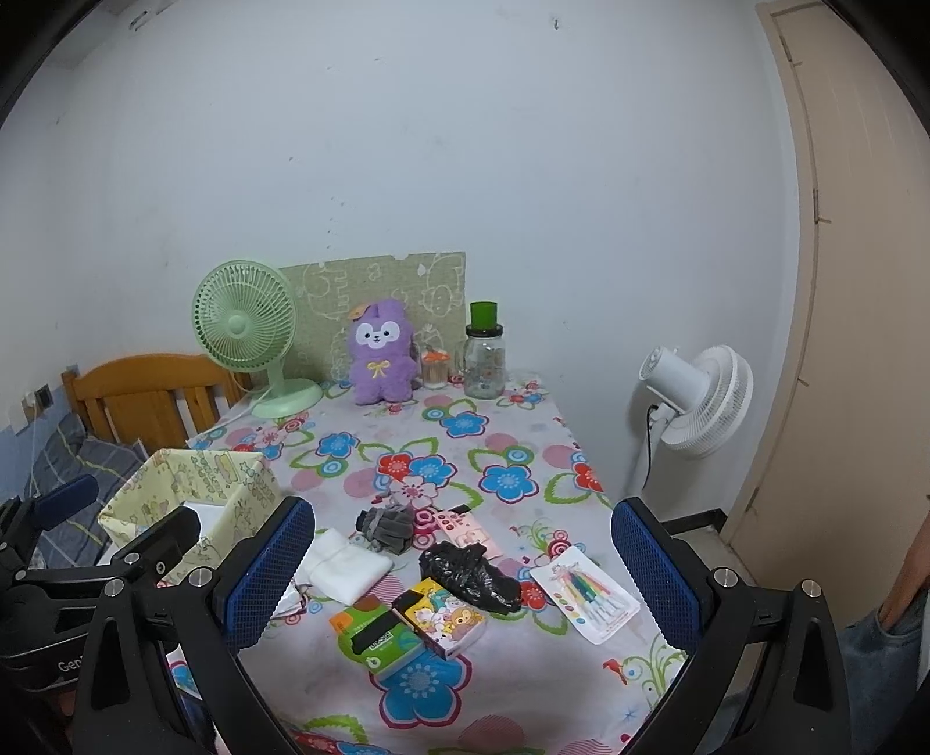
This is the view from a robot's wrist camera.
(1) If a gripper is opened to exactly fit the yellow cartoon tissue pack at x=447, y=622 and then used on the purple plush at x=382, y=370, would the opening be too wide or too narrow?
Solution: too narrow
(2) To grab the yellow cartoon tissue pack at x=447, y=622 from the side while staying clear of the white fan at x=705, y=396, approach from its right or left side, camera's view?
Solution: left
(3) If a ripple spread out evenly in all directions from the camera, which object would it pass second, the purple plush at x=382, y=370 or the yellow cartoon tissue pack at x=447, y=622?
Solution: the purple plush
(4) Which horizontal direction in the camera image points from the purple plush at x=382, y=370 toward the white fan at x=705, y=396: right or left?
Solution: right
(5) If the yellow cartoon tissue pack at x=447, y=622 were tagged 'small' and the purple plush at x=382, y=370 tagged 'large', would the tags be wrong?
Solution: no
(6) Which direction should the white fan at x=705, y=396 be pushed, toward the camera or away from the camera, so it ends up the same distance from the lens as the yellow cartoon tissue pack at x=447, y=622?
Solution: toward the camera
